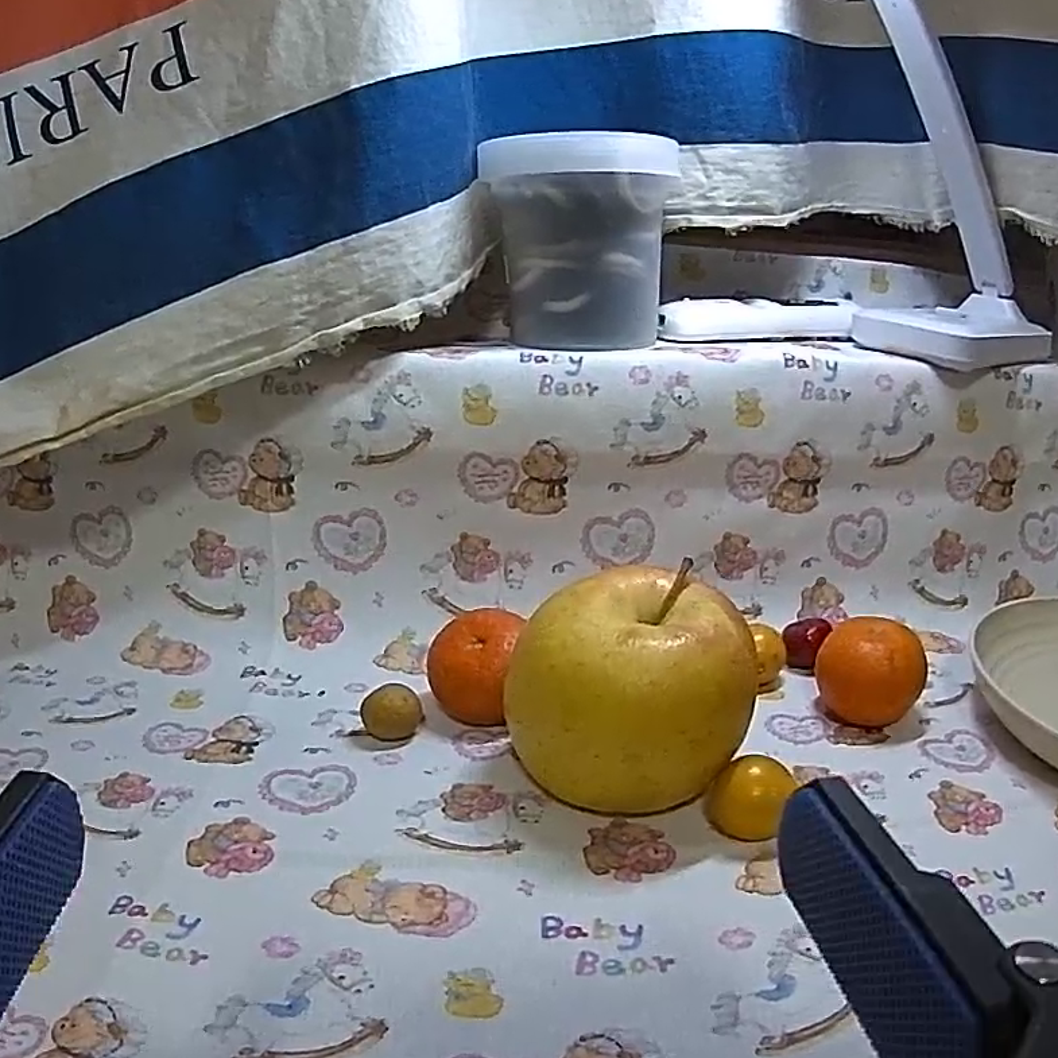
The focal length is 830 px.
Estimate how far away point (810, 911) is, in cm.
9.6
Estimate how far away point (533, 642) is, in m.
0.28
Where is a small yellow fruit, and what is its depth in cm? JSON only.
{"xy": [750, 797], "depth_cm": 24.6}
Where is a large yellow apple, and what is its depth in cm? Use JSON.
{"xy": [628, 689], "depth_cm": 25.2}
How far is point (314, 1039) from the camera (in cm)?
18.4
